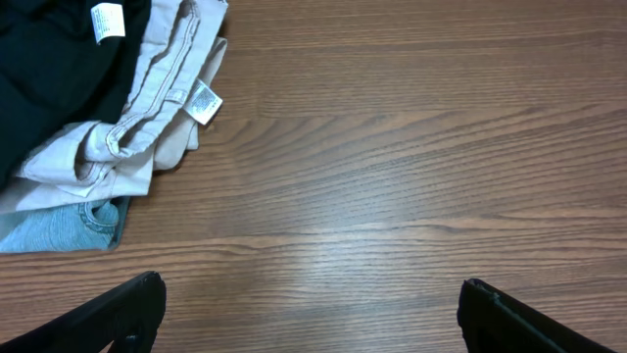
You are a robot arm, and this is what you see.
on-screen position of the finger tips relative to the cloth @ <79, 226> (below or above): below
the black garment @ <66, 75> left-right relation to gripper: left
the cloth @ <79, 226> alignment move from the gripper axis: left 19.1 centimetres and down 7.7 centimetres
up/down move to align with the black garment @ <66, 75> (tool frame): up 3.7 centimetres
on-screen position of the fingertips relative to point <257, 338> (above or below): above
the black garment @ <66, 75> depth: 24.0 centimetres
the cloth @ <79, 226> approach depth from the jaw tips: 14.3 centimetres
